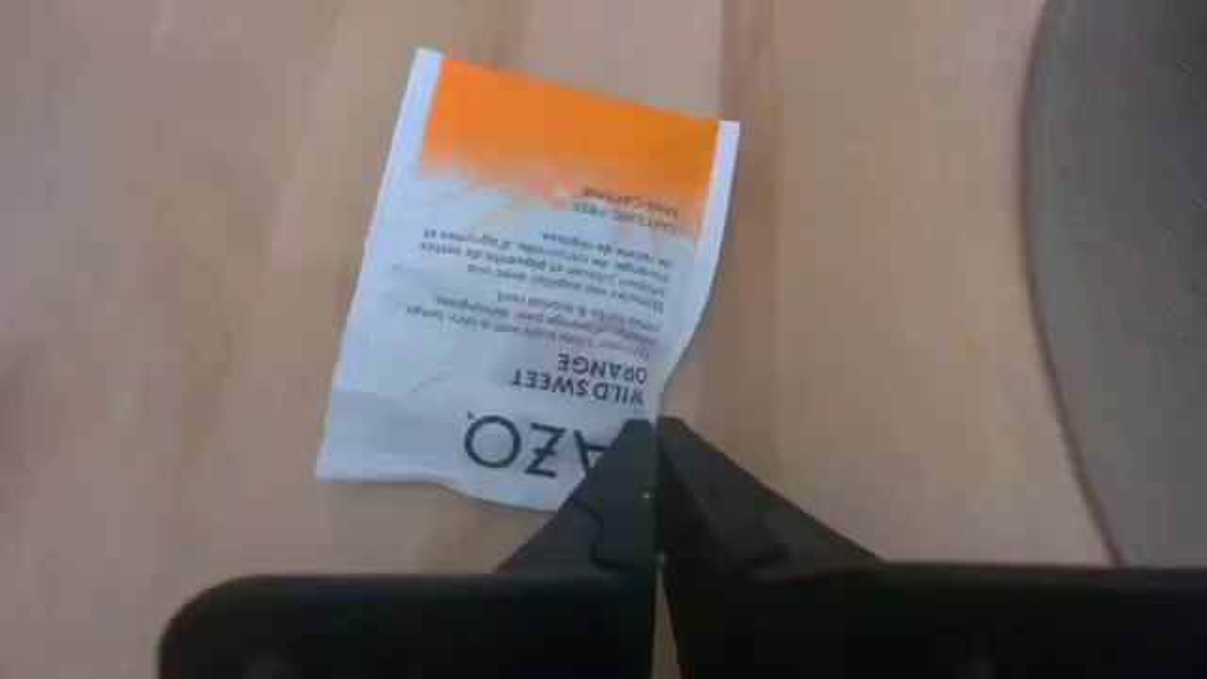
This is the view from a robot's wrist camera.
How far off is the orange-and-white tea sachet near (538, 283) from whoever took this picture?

Its depth is about 11.5 centimetres.

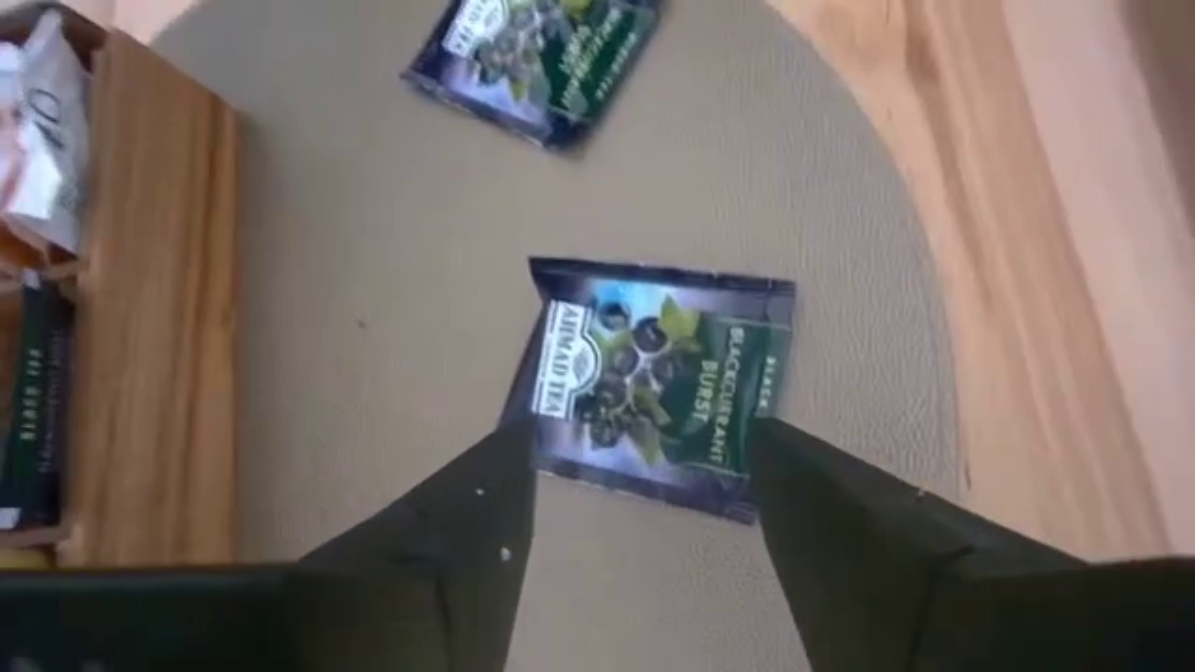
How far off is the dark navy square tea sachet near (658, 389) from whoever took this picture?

Its depth is about 16.9 centimetres.

